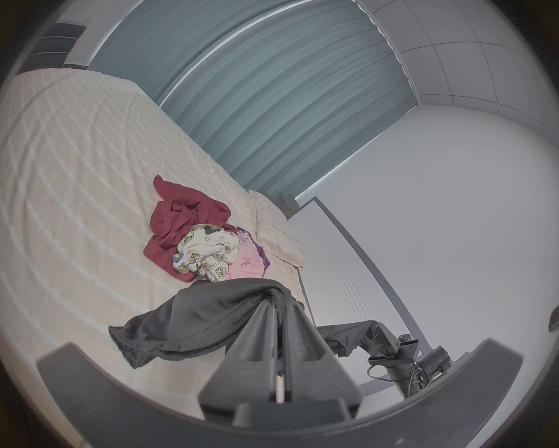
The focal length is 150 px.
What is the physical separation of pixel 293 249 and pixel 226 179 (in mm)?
725

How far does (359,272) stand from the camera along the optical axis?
744mm

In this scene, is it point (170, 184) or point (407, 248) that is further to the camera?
point (407, 248)

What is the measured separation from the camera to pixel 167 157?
61.6cm

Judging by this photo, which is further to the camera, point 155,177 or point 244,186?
point 244,186

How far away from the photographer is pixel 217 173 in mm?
1039

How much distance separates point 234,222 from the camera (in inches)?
31.41

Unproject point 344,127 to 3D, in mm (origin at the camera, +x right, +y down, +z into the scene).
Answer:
(745, -1072, 1440)

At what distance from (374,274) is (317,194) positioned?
1048 millimetres

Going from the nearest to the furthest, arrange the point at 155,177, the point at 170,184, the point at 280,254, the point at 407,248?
the point at 155,177, the point at 170,184, the point at 407,248, the point at 280,254

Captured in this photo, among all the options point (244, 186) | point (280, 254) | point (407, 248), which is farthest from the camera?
point (244, 186)

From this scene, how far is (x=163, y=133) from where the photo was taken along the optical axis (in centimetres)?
69.5

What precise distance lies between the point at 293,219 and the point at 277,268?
0.702 m

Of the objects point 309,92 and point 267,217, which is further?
point 309,92

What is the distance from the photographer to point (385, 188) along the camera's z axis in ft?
3.260

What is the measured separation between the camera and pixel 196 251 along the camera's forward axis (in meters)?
0.358

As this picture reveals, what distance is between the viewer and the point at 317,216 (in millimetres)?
1269

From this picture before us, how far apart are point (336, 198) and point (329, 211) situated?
0.630 ft

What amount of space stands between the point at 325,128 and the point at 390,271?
4.912 ft

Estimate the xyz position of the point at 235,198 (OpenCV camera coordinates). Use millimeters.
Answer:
(-293, -171, 991)

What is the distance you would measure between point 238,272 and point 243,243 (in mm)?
115

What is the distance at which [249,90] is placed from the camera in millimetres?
1136

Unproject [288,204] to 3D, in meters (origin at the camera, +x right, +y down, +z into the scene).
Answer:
(0.113, -0.208, 1.684)
